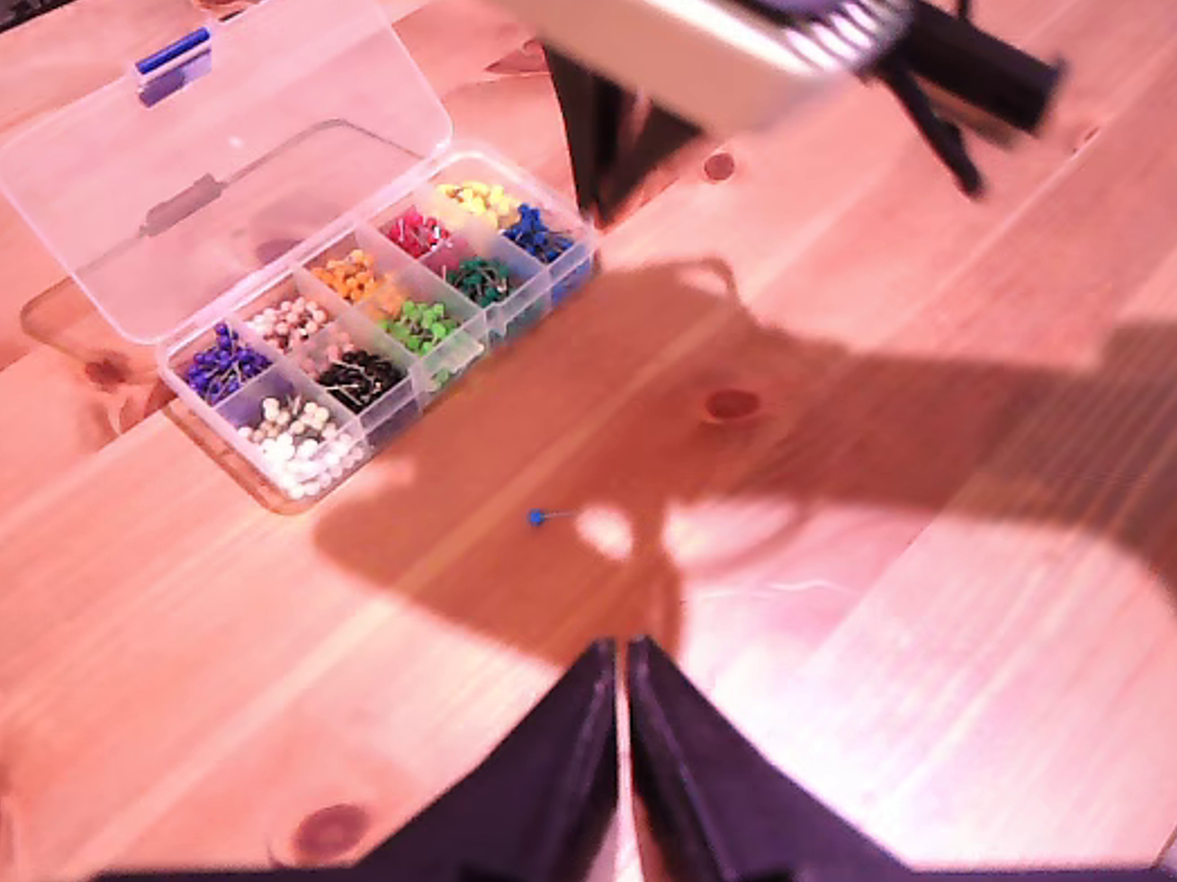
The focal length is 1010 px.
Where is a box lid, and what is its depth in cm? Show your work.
Pixel: (253, 131)
Endpoints: (58, 258), (393, 33)
Size in pixels = √((393 − 58)² + (258 − 33)²) = 404 px
True size ≈ 12.9 cm
Depth = focal length × true size / size in pixels = 1010 × 12.9 / 404 = 32.2 cm
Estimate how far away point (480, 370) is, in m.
0.310
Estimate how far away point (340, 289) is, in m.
0.315
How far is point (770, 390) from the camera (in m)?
0.305
